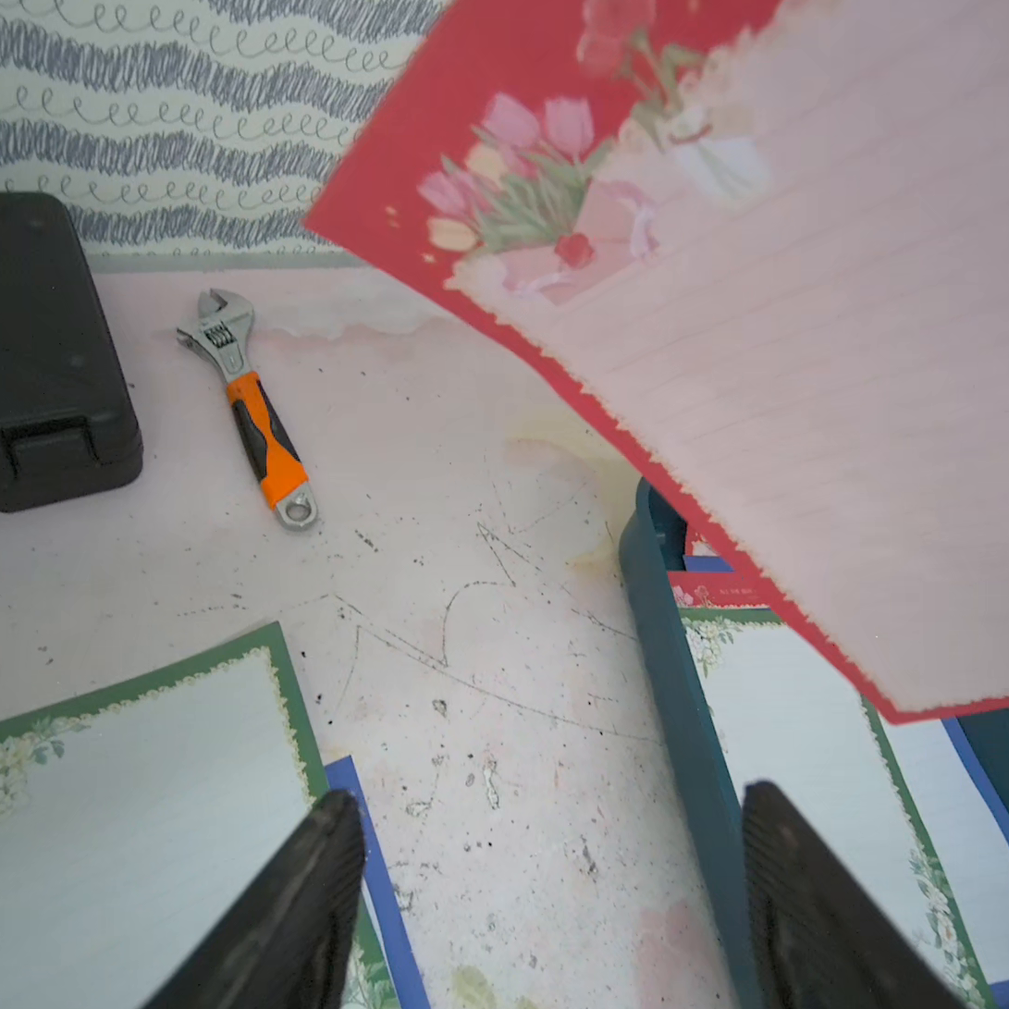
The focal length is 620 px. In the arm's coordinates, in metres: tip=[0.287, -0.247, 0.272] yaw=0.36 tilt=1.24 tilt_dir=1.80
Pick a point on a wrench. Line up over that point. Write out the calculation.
Wrench: at (252, 412)
Going straight down, the gripper lands at: (357, 993)
Offset right in the picture ≈ -0.127 m
Offset up in the picture ≈ 0.276 m
Picture right, in the arm's axes = (cos(yaw), sin(yaw)) = (cos(0.36), sin(0.36)) = (0.936, 0.352)
Picture up, in the arm's axes = (-sin(yaw), cos(yaw)) = (-0.352, 0.936)
Move = offset right · picture right + offset up · picture up = -0.127 · (0.936, 0.352) + 0.276 · (-0.352, 0.936) = (-0.216, 0.214) m
Target = tip + move = (0.287, -0.247) + (-0.216, 0.214) = (0.071, -0.033) m
Length of the move = √((-0.216)² + 0.214²) = 0.304 m
Lined up already (within 0.02 m)? 0.304 ≥ 0.02, so no
